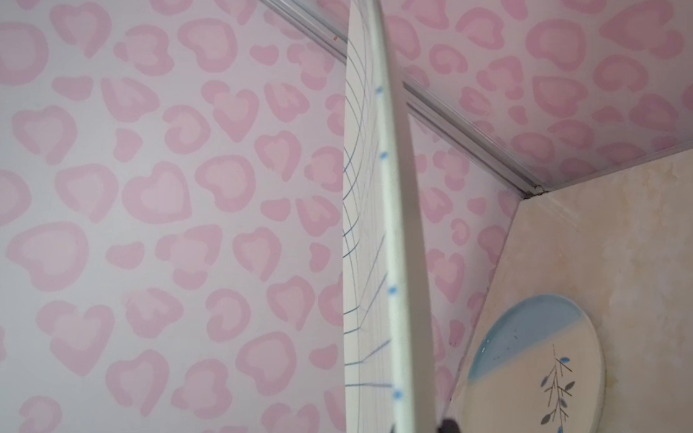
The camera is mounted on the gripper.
**please estimate depth for the point at (136, 108)
Report lengths in inches. Digits only.**
22.6

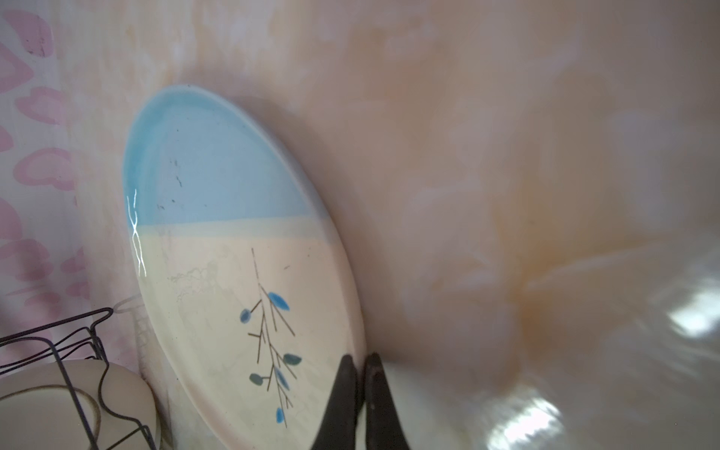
**please estimate depth for the point at (178, 176)
Report lengths in inches. Digits only.**
5.8

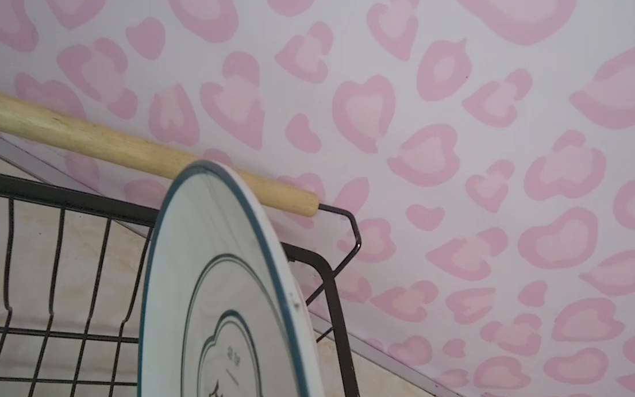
**please estimate depth for the point at (254, 7)
Report lengths in inches. Digits only.**
13.2

